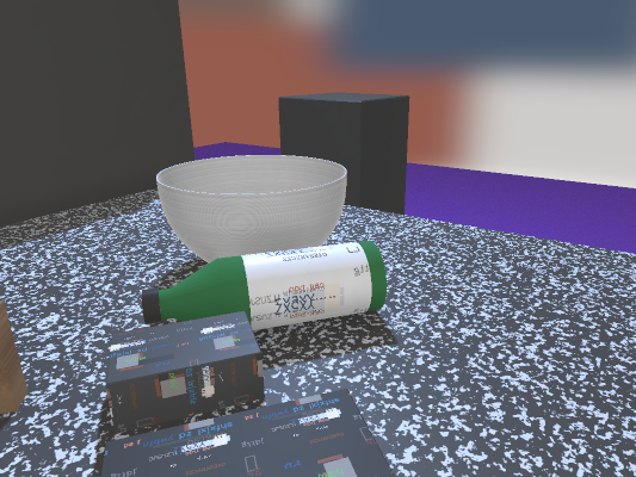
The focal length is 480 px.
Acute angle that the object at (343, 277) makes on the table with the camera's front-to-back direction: 75 degrees
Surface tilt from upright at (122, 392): 0 degrees
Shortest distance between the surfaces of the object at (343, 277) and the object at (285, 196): 27 millimetres
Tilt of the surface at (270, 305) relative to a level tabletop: 88 degrees
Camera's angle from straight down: 70 degrees
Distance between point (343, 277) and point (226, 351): 129 millimetres
